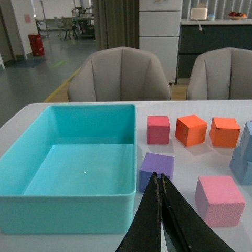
- what depth is the spot at (57, 175) at
(in inches) A rough figure will do. Return JSON.
- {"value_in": 18}
- what depth is the spot at (199, 66) at
(in inches) A rough figure will do. Return JSON.
- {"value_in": 38}
- what depth is the spot at (98, 77) at
(in inches) A rough figure will do. Return JSON.
- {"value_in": 40}
- what depth is the spot at (0, 160) at
(in inches) A rough figure will do. Return JSON.
- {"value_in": 14}
- what depth is the spot at (60, 142) at
(in inches) A rough figure will do. Return JSON.
- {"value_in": 23}
- what depth is the spot at (202, 115) at
(in inches) A rough figure will do. Return JSON.
- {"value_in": 28}
- What is the Euclidean distance between the spot at (202, 115) and the spot at (57, 175) (inches)? A rough figure will do. Return JSON.
- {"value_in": 20}
